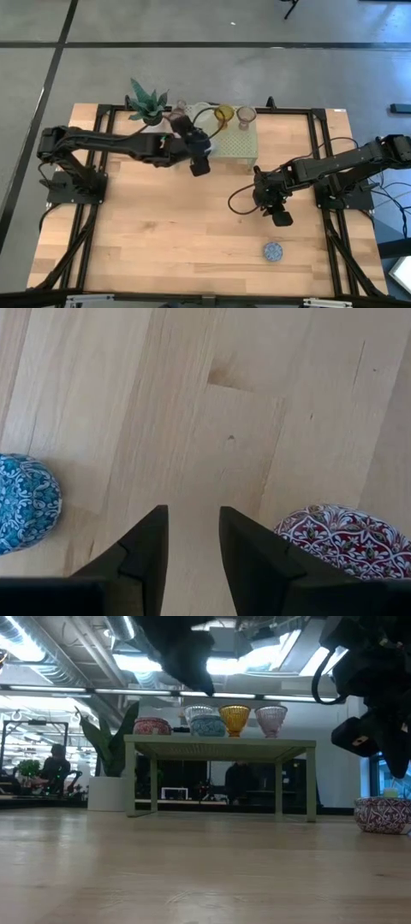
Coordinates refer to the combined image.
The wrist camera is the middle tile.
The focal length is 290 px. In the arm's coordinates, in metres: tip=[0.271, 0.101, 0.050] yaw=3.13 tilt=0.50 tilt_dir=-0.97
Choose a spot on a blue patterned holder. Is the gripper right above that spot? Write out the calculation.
Blue patterned holder: at (6, 503)
Where the gripper would land: (219, 508)
Gap right in the image ≈ -0.112 m
Gap up in the image ≈ 0.002 m
Image right, in the arm's axes = (cos(yaw), sin(yaw)) = (cos(3.13), sin(3.13)) = (-1.000, 0.012)
Image up, in the arm's axes = (-sin(yaw), cos(yaw)) = (-0.012, -1.000)
Move = gap right · image right + gap up · image up = -0.112 · (-1.000, 0.012) + 0.002 · (-0.012, -1.000) = (0.112, -0.003) m
Goal = tip + move = (0.271, 0.101) + (0.112, -0.003) = (0.383, 0.098) m
Distance to move = √(0.112² + (-0.003)²) = 0.112 m
Lined up (within 0.02 m)? 0.112 ≥ 0.02, so no
